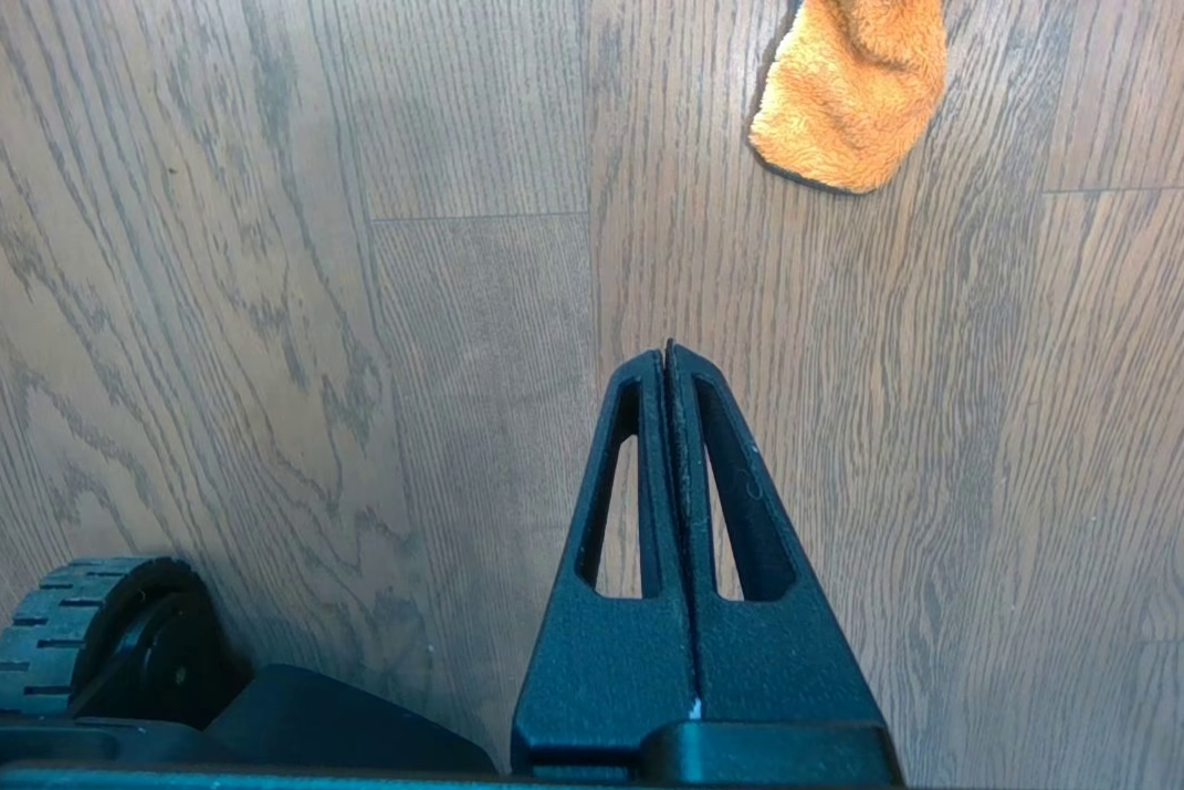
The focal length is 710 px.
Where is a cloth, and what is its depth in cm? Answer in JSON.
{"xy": [852, 92], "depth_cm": 34.8}
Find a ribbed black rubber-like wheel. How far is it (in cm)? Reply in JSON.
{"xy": [71, 617], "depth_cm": 39.3}
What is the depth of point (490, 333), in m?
0.427
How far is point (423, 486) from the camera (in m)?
0.465
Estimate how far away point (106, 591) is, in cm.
40.8
